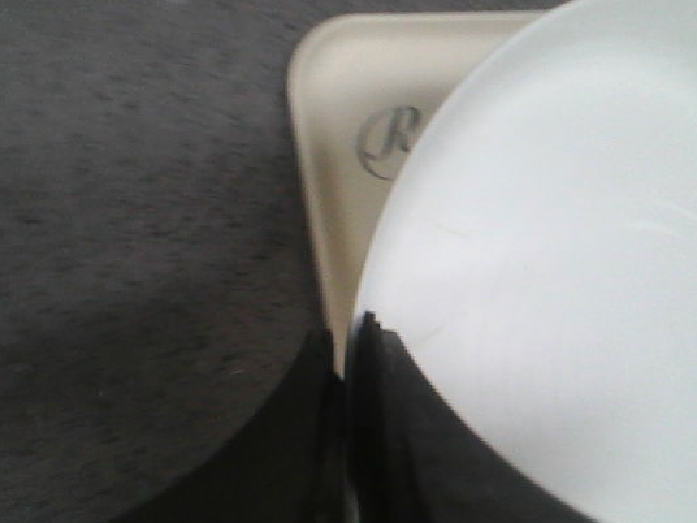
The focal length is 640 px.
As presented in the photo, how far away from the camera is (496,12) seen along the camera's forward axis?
0.304m

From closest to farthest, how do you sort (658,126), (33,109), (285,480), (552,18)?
(285,480), (552,18), (658,126), (33,109)

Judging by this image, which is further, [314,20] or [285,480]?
[314,20]

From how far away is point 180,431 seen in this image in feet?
0.717

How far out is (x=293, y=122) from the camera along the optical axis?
25.6 cm

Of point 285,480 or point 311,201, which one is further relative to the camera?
point 311,201

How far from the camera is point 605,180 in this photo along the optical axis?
16.8 centimetres

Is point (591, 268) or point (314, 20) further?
point (314, 20)

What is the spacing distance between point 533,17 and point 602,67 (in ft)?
0.489

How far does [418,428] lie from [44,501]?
164 mm

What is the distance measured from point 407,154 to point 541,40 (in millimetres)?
120

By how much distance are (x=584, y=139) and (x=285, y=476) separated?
0.128 meters

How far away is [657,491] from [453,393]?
7.1 centimetres

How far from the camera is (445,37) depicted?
0.285m

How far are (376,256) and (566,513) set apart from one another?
8.3cm

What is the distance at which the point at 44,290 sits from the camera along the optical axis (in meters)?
0.213

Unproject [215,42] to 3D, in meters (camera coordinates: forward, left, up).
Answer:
(0.255, 0.054, 0.088)

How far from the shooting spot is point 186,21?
0.253 meters

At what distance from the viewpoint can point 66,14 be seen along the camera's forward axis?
0.238 metres

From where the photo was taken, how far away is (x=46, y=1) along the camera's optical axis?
237 millimetres

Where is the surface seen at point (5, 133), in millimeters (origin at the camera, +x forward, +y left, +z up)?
(221, 118, 44)

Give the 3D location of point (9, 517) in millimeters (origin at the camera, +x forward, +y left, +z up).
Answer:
(198, 102, -76)

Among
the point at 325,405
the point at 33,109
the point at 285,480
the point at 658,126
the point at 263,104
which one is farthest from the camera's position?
the point at 263,104
